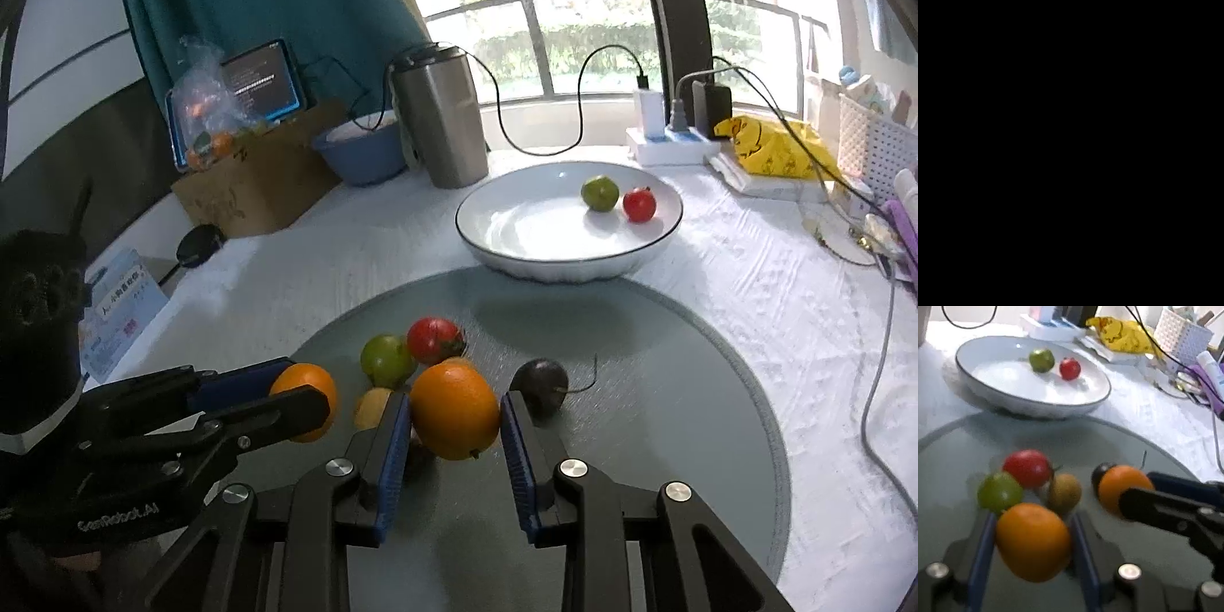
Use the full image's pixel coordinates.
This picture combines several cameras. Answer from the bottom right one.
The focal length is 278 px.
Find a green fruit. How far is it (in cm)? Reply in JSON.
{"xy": [998, 493], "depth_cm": 16.7}
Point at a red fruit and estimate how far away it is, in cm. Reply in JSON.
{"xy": [1029, 467], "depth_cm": 18.5}
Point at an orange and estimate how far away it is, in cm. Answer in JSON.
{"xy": [1032, 541], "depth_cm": 10.7}
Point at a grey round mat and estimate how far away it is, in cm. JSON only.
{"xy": [924, 521], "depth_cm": 16.2}
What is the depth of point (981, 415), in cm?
25.5
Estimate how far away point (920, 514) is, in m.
0.165
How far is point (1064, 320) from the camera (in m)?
0.493
